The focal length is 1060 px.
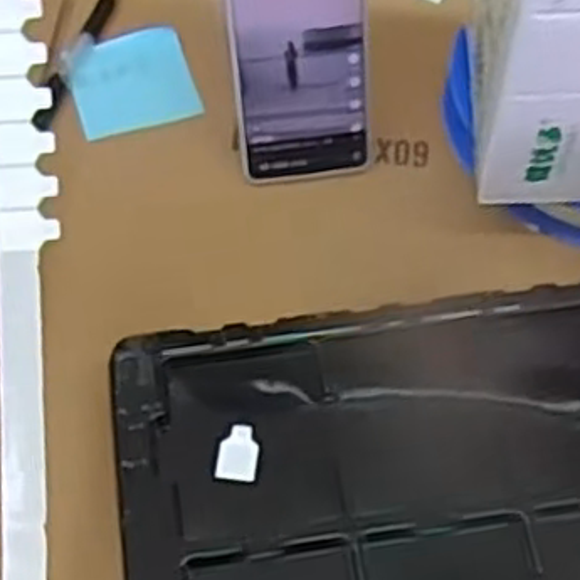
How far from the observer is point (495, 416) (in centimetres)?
51.7

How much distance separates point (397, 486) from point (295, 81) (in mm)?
245

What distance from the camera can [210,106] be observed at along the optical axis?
67.0 centimetres

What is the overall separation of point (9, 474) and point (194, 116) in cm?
27.5

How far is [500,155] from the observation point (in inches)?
21.89

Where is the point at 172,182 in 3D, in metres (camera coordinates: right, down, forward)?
(-0.071, -0.064, 0.642)

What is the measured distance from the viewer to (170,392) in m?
0.529

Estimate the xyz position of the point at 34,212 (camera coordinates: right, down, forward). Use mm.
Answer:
(-119, -36, 499)

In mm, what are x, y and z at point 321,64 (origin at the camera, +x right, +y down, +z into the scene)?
(19, -129, 616)

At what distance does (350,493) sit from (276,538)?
0.042 m

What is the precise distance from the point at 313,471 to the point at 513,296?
0.469ft

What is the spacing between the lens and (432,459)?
51.5cm

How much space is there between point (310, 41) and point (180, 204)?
0.121 meters

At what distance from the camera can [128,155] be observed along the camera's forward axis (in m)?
0.654

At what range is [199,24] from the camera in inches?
27.75

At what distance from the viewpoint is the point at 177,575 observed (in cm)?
47.7

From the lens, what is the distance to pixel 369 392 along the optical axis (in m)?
0.535

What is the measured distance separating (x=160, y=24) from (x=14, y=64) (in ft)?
0.773
